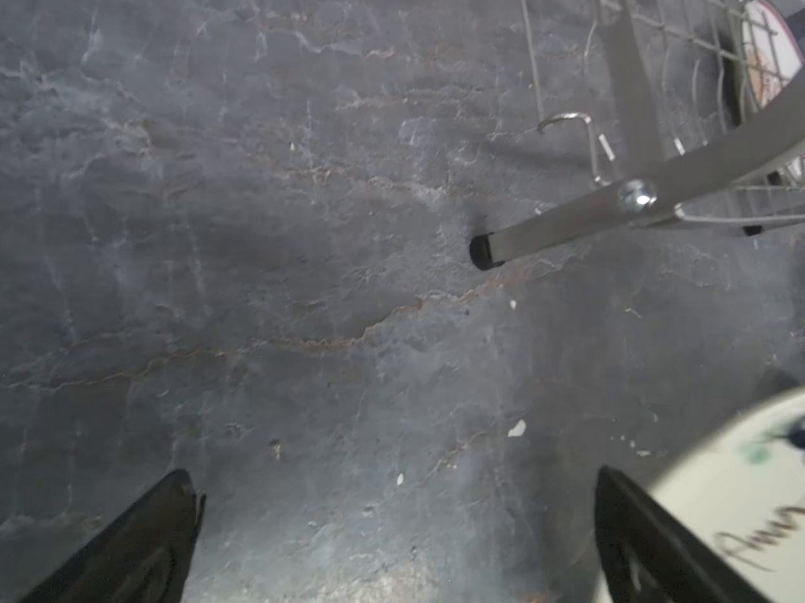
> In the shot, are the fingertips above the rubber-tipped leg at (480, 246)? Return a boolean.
False.
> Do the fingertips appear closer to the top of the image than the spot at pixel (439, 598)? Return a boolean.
True.
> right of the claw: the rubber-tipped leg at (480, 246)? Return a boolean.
True
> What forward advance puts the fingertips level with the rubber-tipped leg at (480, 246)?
Roughly 118 mm.
